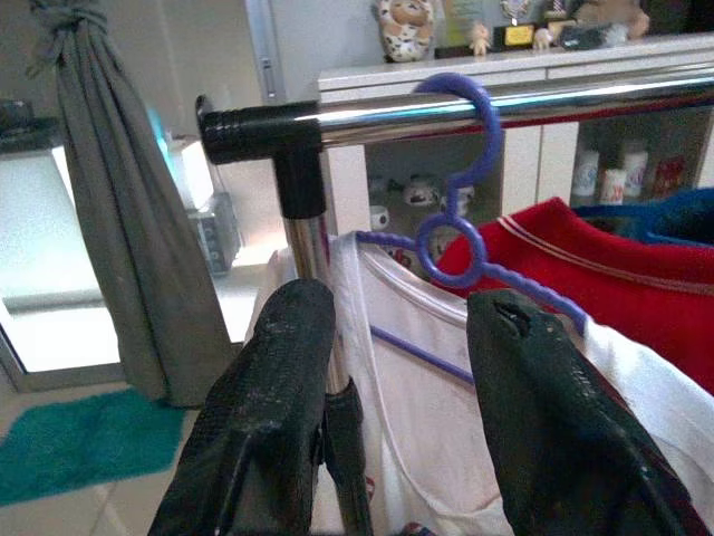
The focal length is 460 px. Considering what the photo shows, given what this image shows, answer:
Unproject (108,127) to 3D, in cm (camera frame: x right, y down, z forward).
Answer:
(-54.7, -30.2, 97.8)

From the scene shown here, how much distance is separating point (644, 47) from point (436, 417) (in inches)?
29.25

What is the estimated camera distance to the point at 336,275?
0.982 feet

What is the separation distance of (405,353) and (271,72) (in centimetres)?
99.6

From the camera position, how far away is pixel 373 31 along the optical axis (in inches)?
39.92

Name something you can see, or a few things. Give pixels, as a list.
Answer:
- green mat (83, 441)
- purple hanger (456, 229)

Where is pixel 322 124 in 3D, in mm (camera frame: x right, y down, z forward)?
(-16, -59, 188)

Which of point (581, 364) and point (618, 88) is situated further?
point (618, 88)

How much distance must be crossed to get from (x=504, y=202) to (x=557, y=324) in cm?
78.4

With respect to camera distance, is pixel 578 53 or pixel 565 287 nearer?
pixel 565 287

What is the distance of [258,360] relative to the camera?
7.0 cm

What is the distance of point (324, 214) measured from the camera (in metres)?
0.220

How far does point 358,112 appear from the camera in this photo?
7.43 inches

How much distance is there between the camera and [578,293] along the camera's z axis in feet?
0.977

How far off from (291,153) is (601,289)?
0.214 m

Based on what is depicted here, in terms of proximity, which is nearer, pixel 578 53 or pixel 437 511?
pixel 437 511

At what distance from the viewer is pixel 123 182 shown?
1033mm

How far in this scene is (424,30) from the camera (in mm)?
960
